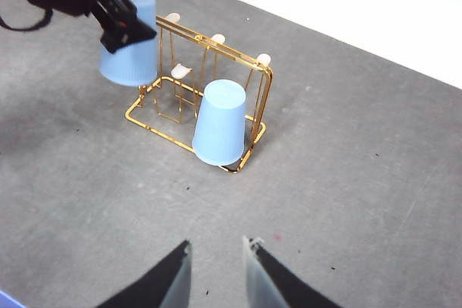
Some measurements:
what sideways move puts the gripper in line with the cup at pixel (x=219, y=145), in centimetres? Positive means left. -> 0.6
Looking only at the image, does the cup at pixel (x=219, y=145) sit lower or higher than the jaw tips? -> higher
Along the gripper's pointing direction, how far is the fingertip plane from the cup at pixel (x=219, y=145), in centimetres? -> 36.0
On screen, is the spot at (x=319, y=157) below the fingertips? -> no
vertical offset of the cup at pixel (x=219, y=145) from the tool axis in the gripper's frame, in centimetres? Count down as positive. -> 5.6
